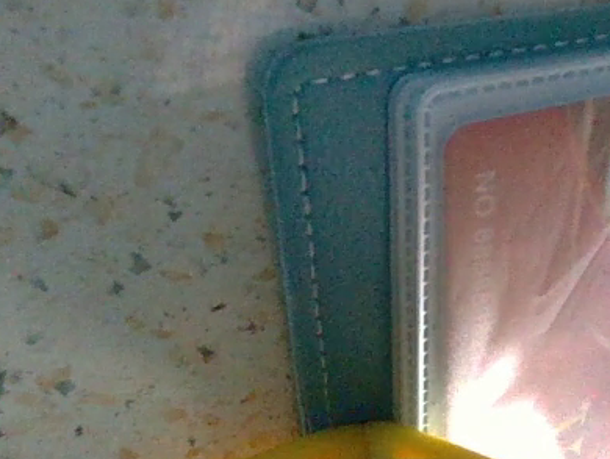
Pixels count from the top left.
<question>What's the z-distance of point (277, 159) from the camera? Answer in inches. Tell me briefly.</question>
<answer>From where the picture was taken, point (277, 159) is about 2.7 inches away.</answer>
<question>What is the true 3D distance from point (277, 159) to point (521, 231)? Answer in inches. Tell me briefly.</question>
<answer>Between point (277, 159) and point (521, 231), the distance is 1.4 inches.</answer>
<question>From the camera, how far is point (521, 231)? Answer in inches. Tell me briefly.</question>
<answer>From where the picture was taken, point (521, 231) is about 3.1 inches away.</answer>
